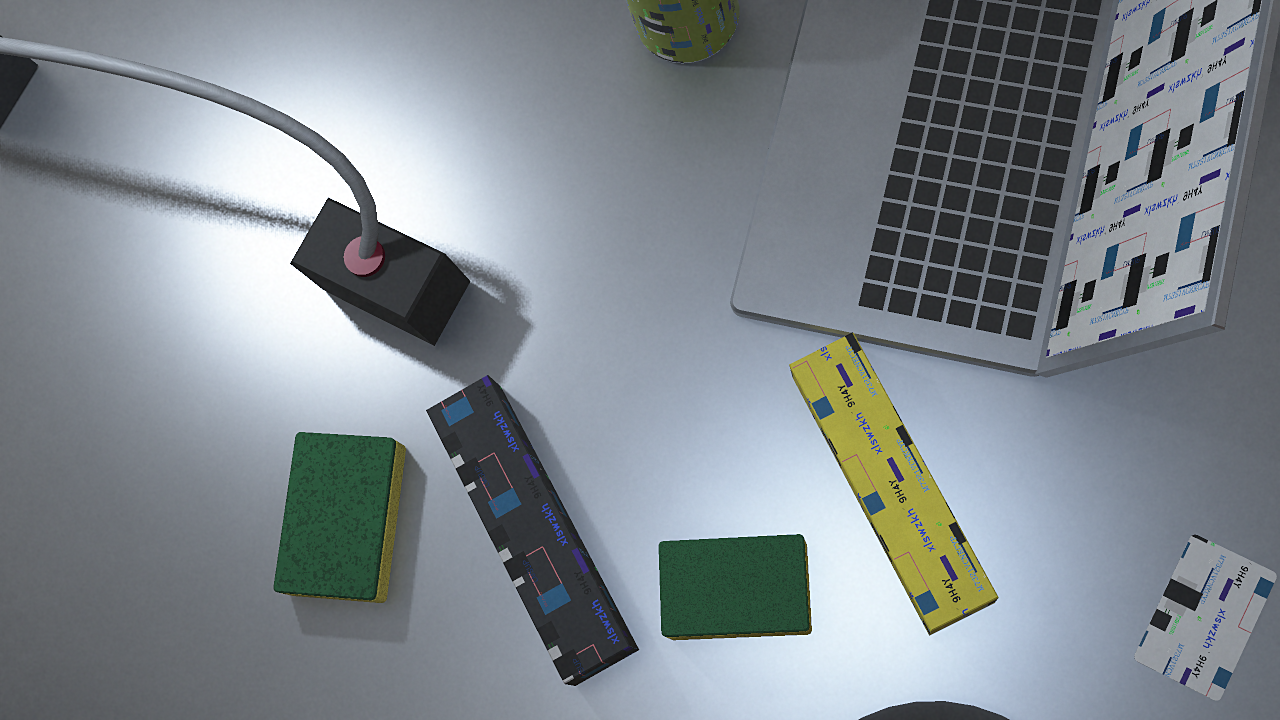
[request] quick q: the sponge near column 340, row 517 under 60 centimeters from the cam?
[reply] No.
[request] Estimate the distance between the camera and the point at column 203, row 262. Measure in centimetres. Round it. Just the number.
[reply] 107
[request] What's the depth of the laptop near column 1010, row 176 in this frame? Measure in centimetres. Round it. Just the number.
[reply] 98
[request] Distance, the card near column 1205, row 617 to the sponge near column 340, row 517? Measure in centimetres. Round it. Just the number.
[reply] 54
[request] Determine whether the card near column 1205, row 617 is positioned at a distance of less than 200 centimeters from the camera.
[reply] Yes.
